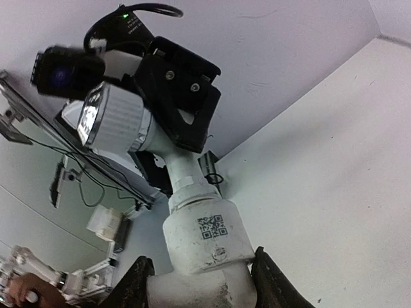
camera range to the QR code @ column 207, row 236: 0.087m.
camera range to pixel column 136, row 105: 0.112m.
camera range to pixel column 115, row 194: 0.836m.
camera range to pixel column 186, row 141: 0.117m.
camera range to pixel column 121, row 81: 0.165m.
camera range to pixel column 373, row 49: 0.482m.
